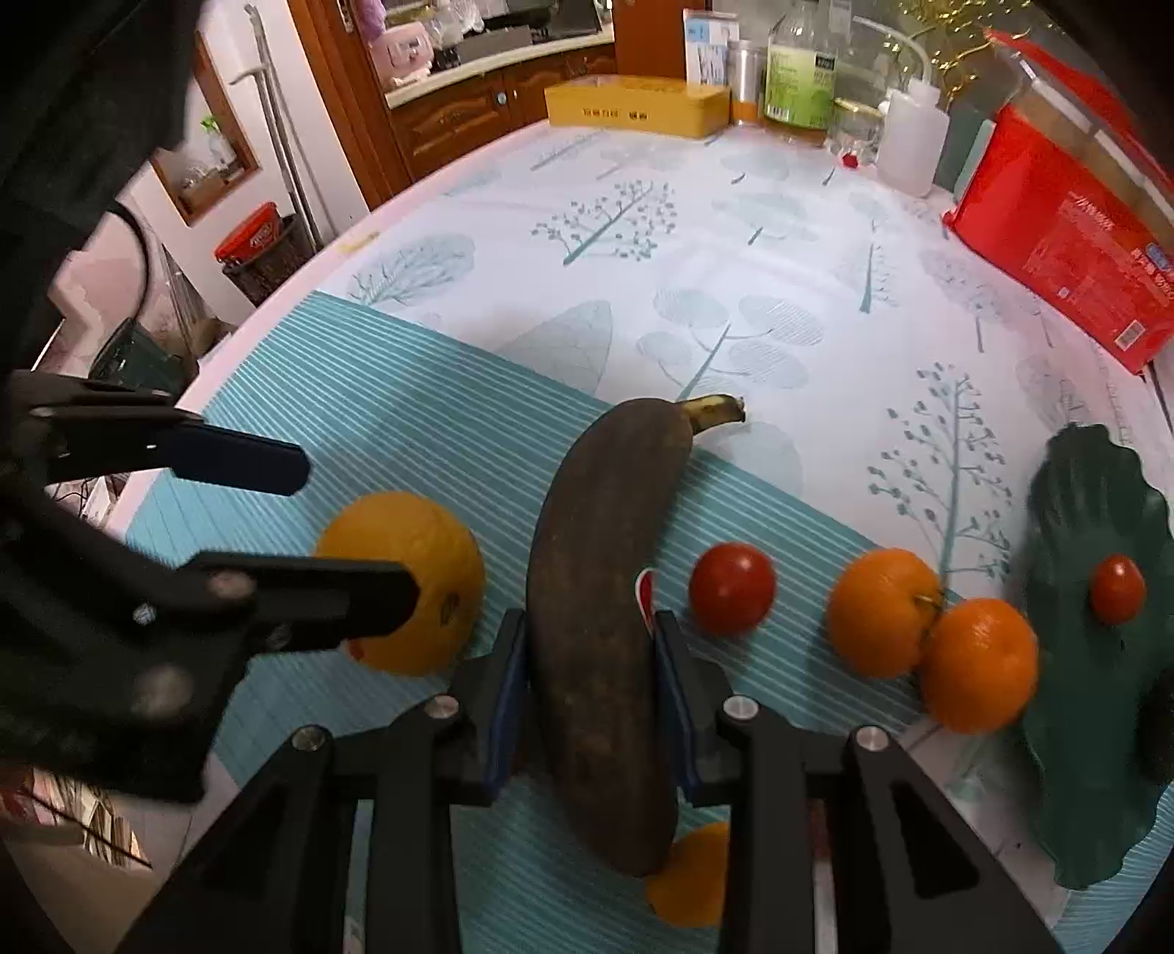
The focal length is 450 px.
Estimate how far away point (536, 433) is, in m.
0.18
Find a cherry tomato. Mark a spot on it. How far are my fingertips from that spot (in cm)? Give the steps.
Where the fingertips would meet: pixel (592, 628), depth ≈ 12.9 cm
Cherry tomato: pixel (731, 584), depth ≈ 12.0 cm
Forward = object depth - fingertip depth = 12.0 - 12.9 = -0.9 cm
Right of the fingertips ≈ 3.9 cm
Down from the fingertips ≈ -1.4 cm
Straight-line distance = √(forward² + right² + down²) = √((-0.9)² + 3.9² + (-1.4)²) = 4.2 cm
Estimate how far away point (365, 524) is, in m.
0.11
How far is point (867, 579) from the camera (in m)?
0.11
